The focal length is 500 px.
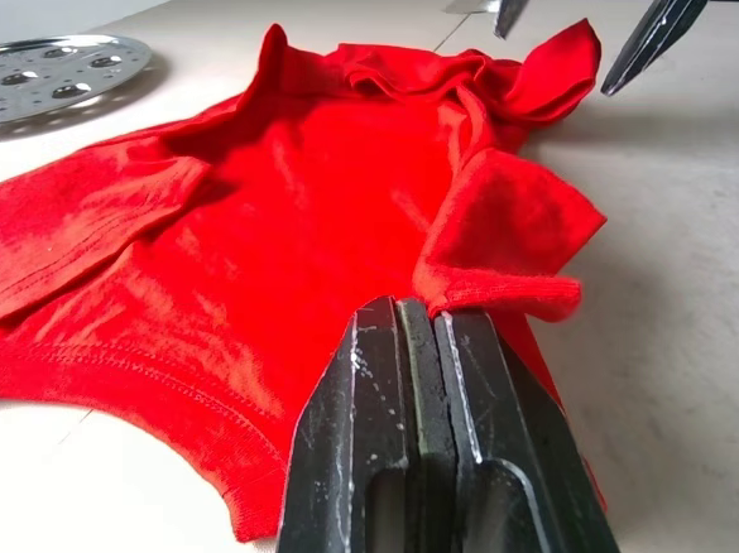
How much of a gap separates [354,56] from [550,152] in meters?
0.156

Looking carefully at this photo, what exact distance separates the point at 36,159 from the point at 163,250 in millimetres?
121

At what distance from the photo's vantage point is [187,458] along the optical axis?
0.457 feet

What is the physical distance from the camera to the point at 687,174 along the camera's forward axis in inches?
9.73

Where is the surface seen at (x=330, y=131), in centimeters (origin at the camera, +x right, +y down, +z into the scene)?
(-2.4, -8.7, 29.7)

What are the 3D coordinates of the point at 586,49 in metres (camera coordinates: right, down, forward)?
(0.119, -0.124, 0.269)

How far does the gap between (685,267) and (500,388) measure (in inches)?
6.53

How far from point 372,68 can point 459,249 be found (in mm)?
256

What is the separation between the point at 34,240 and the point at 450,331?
0.218 metres

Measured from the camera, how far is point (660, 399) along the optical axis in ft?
0.469

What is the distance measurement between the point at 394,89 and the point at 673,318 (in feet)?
0.723

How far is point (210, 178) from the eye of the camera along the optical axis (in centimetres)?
25.4

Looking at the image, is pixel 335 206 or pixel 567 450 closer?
pixel 567 450

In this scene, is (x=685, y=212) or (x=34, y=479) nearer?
(x=34, y=479)

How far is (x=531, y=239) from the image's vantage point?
0.127 metres

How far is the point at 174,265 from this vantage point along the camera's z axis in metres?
0.204

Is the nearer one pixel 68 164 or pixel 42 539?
pixel 42 539

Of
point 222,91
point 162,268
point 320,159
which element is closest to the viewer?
point 162,268

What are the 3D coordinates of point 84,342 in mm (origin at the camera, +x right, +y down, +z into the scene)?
(-102, 24, 174)

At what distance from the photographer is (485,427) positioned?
5.9 cm

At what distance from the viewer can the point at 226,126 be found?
11.45 inches

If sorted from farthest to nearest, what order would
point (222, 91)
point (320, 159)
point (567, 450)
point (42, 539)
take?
1. point (222, 91)
2. point (320, 159)
3. point (42, 539)
4. point (567, 450)

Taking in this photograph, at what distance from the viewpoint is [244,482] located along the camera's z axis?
0.428 ft
